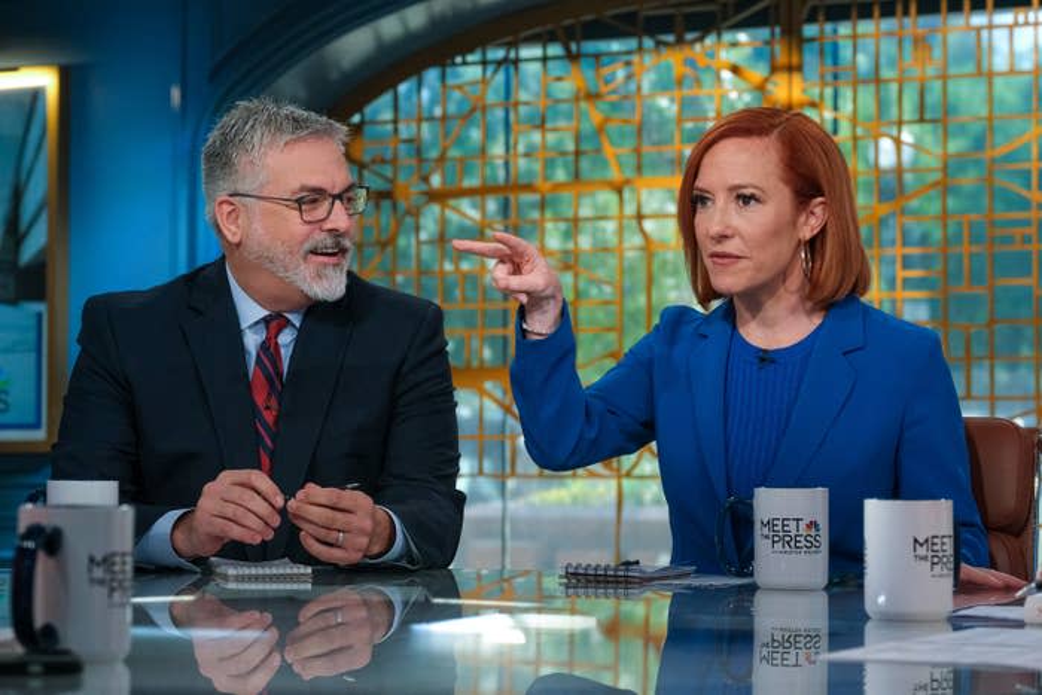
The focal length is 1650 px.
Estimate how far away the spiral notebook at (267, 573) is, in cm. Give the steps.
Edge pixels: (210, 573), (313, 575)
Physical size ~ 12.5 cm
Size in pixels = sqrt((313 - 210)**2 + (575 - 573)**2) = 103 px
Depth = focal length * physical size / size in pixels = 1650 * 12.5 / 103 = 200.2 cm
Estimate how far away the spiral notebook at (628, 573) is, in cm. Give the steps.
Edge pixels: (561, 576), (695, 569)
Physical size ~ 16.2 cm
Size in pixels = sqrt((695 - 561)**2 + (576 - 569)**2) = 134 px
Depth = focal length * physical size / size in pixels = 1650 * 16.2 / 134 = 199.5 cm
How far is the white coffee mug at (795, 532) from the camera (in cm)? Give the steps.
Edge pixels: (790, 487), (790, 590)
Physical size ~ 12.0 cm
Size in pixels = 590 - 487 = 103 px
Depth = focal length * physical size / size in pixels = 1650 * 12.0 / 103 = 192.2 cm
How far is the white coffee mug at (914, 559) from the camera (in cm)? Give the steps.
Edge pixels: (908, 499), (908, 621)
Physical size ~ 12.1 cm
Size in pixels = 621 - 499 = 122 px
Depth = focal length * physical size / size in pixels = 1650 * 12.1 / 122 = 163.6 cm
